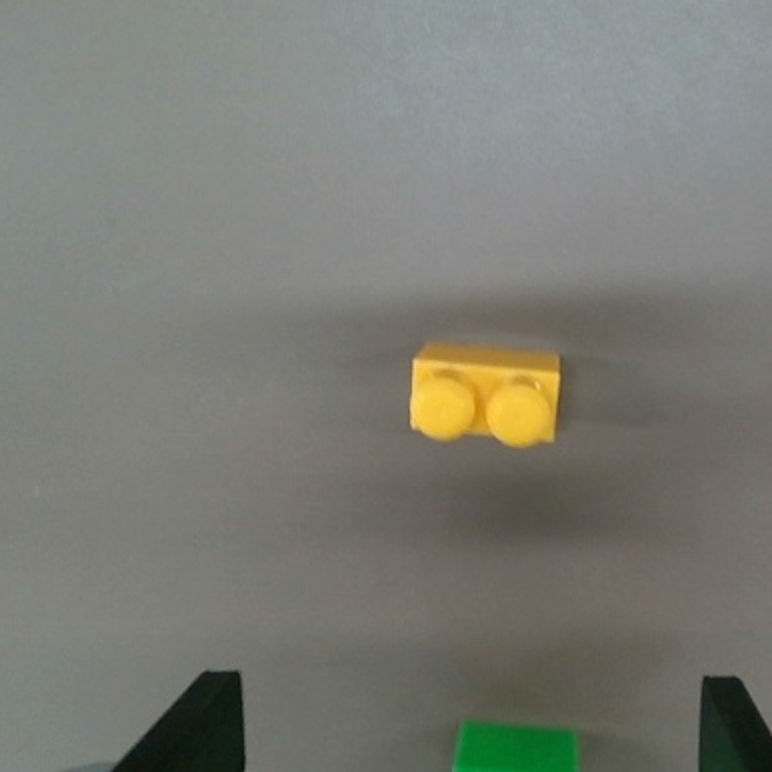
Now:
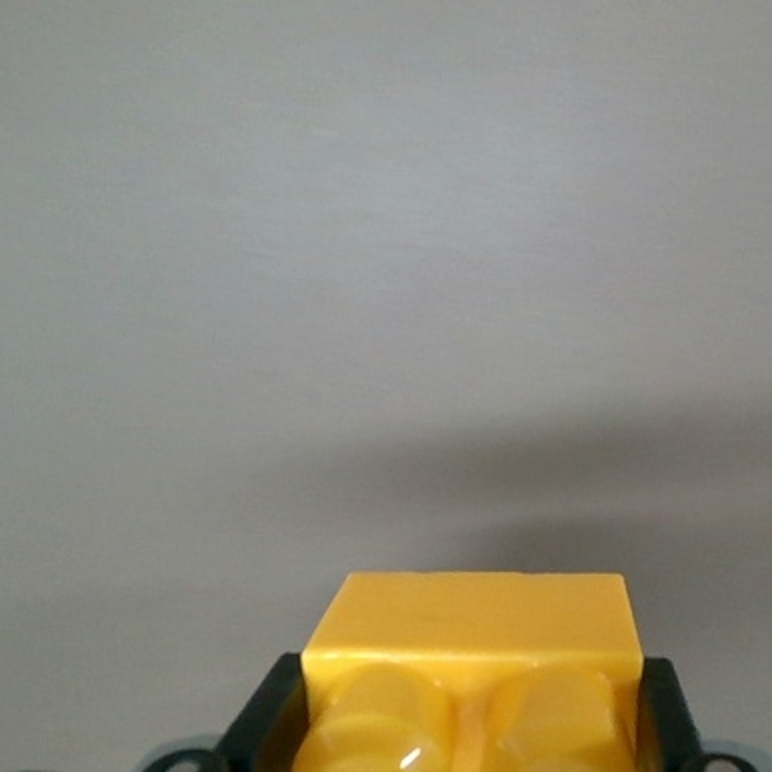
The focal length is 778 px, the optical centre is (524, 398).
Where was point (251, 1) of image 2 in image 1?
out of view
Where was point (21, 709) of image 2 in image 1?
[688, 525]
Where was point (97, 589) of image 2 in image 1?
out of view
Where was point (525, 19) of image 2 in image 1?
out of view
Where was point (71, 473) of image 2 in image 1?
out of view
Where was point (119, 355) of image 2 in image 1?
out of view
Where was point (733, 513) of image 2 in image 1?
out of view
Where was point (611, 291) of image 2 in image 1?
out of view
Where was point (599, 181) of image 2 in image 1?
out of view
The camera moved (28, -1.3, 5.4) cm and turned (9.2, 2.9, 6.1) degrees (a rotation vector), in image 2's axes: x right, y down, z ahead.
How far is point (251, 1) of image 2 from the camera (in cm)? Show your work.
Match in image 1: out of view, so can't triangulate
Depth ~ 29.1 cm
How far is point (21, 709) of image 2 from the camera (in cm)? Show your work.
Match in image 1: (688, 525)
Lens distortion: small
Without the rotation = (688, 525) rotated by (-9.2, -2.9, -6.1) degrees = (672, 639)
Disparity in x = 672 - 21 = 651 px
Pixels from centre = 672 - 524 = 148 px
Depth = (focal length * move right - pixels from centre * move ahead) / disparity = (778 * 28 - 148 * 5.4) / 651 = (21784 - 799.2) / 651 = 20984.8 / 651 = 32.2 cm
